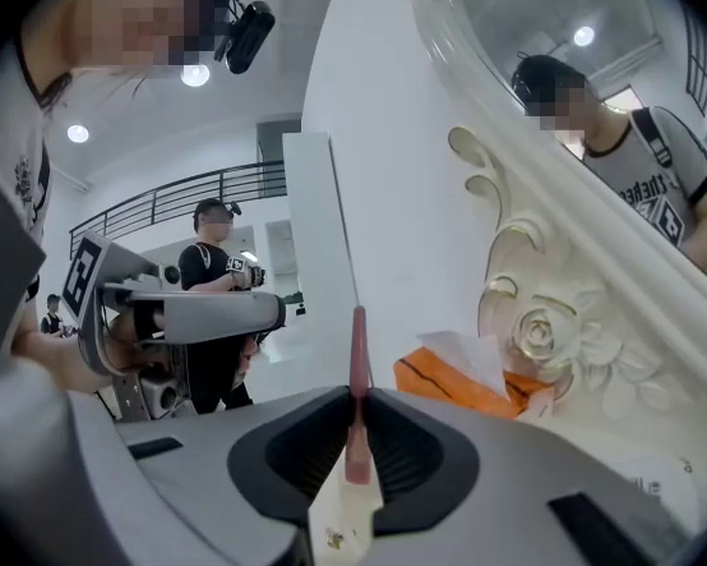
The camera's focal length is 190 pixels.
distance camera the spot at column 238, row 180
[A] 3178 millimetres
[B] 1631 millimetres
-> A
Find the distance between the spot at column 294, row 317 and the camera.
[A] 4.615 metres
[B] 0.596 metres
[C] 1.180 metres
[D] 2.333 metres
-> D
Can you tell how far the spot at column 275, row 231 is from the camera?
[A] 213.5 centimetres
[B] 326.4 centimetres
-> B
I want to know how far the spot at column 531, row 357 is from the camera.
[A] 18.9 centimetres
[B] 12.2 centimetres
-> B
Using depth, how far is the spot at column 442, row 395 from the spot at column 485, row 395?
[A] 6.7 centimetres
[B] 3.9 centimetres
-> B
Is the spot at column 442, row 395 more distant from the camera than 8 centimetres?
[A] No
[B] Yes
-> B
